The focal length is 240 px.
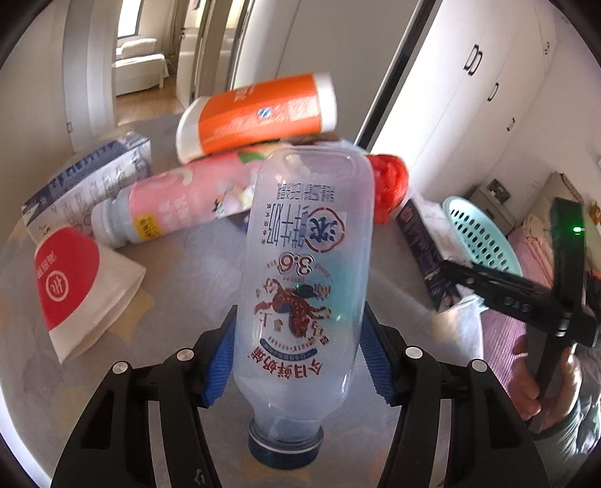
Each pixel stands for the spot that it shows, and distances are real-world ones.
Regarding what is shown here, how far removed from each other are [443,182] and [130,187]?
1.47 m

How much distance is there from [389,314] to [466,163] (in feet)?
4.91

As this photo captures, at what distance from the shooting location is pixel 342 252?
0.287 ft

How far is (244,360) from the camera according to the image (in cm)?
8.8

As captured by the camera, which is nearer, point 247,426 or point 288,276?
point 288,276

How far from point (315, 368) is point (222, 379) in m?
0.04

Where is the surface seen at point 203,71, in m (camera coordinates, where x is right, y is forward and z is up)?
(-0.794, 1.409, 1.418)

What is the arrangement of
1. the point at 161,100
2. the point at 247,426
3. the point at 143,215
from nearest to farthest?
the point at 247,426
the point at 143,215
the point at 161,100

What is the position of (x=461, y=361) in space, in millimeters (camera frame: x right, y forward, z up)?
(160, 171, -116)

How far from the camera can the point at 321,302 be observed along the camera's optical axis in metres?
0.09

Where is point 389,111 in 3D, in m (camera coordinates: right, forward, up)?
(0.222, 0.489, 0.333)

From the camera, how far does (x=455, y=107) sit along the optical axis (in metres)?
0.62

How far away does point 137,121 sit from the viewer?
259 mm

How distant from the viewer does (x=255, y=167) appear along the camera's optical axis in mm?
157

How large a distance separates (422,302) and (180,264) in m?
0.22

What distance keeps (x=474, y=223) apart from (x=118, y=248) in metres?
0.65

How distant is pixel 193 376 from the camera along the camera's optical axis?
6.3 cm

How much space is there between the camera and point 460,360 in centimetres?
17.2

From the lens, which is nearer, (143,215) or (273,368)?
(273,368)

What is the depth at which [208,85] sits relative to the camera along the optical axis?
5.009 ft

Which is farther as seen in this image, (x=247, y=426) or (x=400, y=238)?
(x=400, y=238)

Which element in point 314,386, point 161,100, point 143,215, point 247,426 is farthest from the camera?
point 161,100

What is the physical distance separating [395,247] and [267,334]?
193mm
